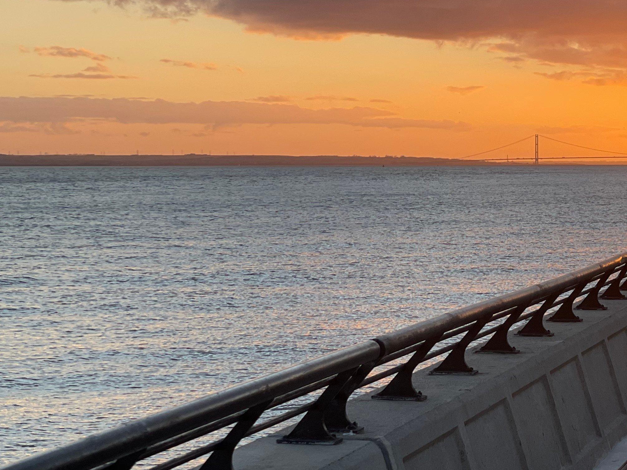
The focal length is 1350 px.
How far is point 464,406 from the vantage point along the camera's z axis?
6.56m

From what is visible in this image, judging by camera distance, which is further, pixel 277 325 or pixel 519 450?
pixel 277 325

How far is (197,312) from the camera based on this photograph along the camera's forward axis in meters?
35.8

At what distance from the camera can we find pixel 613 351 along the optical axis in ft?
32.6

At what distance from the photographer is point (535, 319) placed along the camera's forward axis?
902 cm

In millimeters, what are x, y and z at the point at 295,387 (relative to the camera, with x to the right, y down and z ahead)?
(-66, 561, 4998)

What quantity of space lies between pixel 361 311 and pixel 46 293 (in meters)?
12.4

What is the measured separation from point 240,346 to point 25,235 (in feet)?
175

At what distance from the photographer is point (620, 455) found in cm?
875

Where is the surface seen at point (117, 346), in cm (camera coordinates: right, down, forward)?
(-416, 237, 2932)

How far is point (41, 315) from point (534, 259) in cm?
2393

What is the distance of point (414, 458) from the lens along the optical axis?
587 centimetres

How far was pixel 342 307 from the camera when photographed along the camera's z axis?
120 ft

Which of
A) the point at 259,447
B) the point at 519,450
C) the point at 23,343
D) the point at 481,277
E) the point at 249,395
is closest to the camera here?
the point at 249,395

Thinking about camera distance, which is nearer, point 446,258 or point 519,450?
point 519,450

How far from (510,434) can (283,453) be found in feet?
7.28

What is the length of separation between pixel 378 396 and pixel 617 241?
63.3 metres

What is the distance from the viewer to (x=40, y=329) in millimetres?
33367

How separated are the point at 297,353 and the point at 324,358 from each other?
2238cm

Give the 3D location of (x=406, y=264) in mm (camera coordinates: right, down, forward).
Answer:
(3614, 1137, 52591)

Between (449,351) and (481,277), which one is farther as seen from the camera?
(481,277)

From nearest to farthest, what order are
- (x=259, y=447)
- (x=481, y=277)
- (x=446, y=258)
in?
(x=259, y=447) → (x=481, y=277) → (x=446, y=258)

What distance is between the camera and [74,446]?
3705 mm
